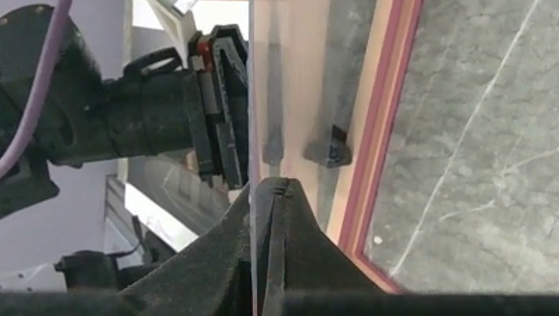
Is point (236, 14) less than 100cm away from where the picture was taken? Yes
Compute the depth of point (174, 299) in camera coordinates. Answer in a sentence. Along the camera's viewing axis, point (174, 299) is 7.6cm out.
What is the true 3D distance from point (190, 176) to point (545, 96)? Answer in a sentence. distance from point (190, 176) to point (545, 96) is roughly 46.4cm
